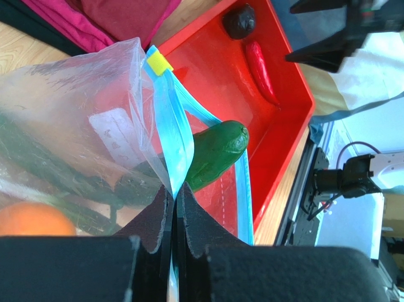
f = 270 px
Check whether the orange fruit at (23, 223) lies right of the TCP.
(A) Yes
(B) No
B

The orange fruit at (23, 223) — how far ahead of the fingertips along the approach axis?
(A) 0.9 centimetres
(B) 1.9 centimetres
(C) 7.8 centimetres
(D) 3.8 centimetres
B

